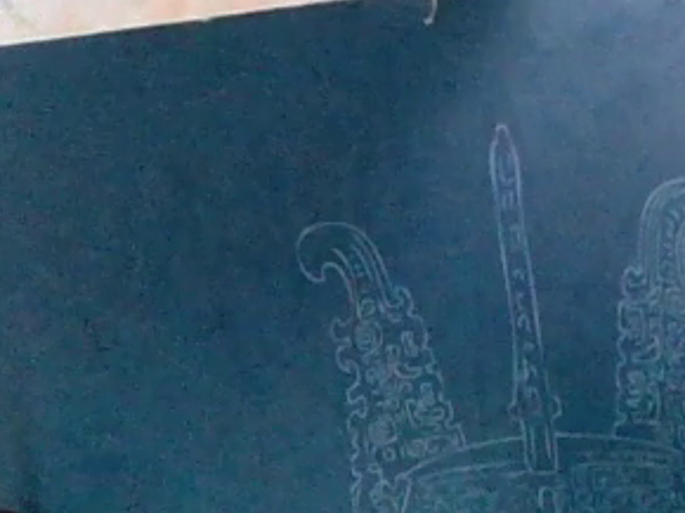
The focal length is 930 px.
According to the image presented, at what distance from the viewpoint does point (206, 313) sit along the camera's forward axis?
0.307 feet

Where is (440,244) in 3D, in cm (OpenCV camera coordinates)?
(0.9, -0.1, 8.5)

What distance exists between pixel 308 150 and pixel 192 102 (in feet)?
0.039

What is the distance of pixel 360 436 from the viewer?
0.092 meters

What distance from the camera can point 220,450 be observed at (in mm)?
96

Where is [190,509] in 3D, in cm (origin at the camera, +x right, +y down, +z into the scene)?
(-1.5, 2.6, 9.9)

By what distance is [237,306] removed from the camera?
0.303 feet

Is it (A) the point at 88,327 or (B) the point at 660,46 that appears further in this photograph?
(A) the point at 88,327

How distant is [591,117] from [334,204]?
25 mm

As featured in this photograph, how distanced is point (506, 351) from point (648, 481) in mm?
18

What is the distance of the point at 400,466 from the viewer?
0.301ft

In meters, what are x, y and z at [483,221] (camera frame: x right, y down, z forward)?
(0.013, -0.003, 0.083)

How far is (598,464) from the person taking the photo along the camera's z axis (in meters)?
0.086

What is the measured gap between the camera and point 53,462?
10.1 centimetres

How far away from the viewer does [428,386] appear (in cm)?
8.9

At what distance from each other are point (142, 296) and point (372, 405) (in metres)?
0.025

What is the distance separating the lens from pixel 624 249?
0.080 metres

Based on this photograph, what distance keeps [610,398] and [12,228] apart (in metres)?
0.061

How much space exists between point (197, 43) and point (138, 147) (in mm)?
12
